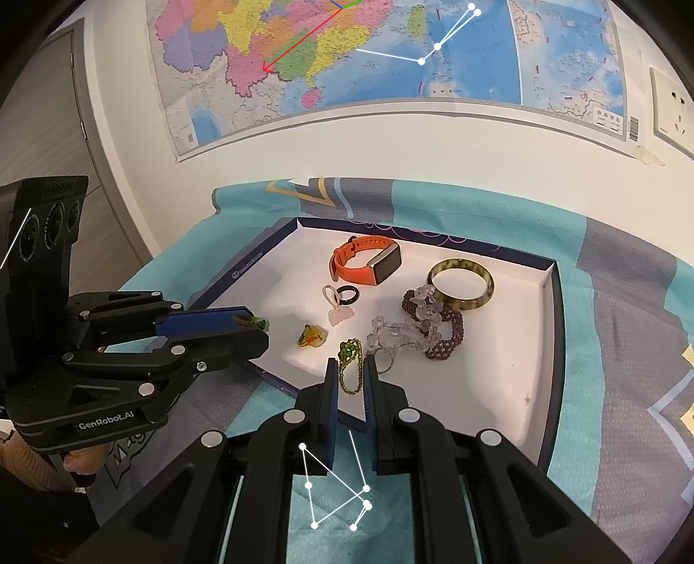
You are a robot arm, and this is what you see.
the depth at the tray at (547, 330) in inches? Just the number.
6.5
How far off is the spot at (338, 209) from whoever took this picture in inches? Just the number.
15.4
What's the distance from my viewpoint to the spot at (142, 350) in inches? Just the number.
9.4
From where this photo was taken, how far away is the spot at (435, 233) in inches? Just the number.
9.5
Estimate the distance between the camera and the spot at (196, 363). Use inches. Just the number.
4.2
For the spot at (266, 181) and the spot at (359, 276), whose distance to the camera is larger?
spot at (266, 181)
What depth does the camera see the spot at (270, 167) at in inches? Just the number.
16.8
